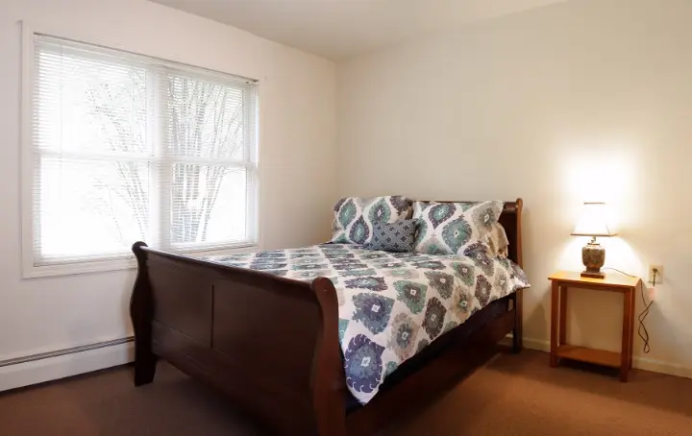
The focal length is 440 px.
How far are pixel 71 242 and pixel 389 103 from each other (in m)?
2.71

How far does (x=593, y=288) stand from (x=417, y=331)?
144 cm

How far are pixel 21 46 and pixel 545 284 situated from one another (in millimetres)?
3631

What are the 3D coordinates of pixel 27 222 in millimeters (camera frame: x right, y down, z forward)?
(-1830, 25, 2523)

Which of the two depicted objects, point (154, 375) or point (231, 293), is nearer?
point (231, 293)

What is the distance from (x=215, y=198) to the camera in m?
3.46

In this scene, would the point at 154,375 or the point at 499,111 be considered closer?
the point at 154,375

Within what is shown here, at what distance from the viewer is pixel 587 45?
9.55 feet

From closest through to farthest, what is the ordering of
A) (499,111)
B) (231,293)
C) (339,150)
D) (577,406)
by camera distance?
(231,293) → (577,406) → (499,111) → (339,150)

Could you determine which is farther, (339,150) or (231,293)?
(339,150)

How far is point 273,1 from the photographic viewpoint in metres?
3.02

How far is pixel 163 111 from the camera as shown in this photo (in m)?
3.09

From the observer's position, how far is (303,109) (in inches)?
160

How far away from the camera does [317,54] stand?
162 inches

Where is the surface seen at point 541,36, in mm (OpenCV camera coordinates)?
(1376, -1274, 3090)

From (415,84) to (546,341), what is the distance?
7.49 ft

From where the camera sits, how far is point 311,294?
1465 mm

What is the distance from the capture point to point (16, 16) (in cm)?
247

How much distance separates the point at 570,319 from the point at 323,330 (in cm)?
230

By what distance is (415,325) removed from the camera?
183 cm

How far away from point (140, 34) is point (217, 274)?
6.36 feet

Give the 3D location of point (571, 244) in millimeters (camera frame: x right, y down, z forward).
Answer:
(1542, 181, 3006)

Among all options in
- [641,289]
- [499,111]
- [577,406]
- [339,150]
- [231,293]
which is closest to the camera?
[231,293]
